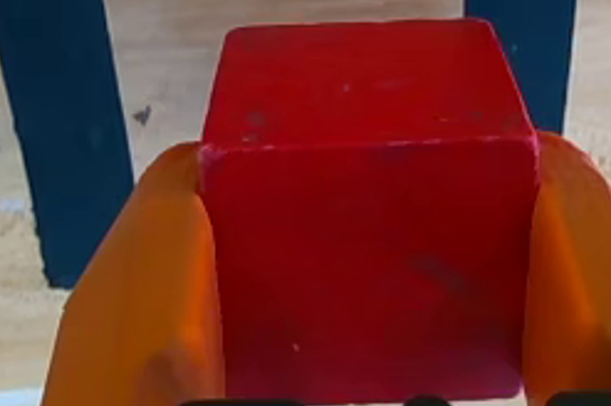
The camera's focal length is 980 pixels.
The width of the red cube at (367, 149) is 3.9 centimetres.
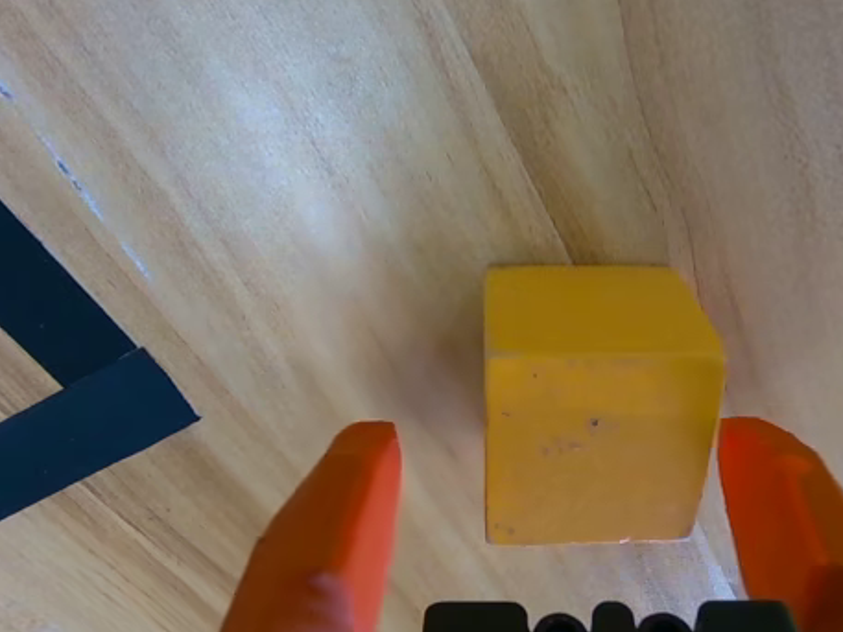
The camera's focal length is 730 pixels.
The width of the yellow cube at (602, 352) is 3.8 centimetres.
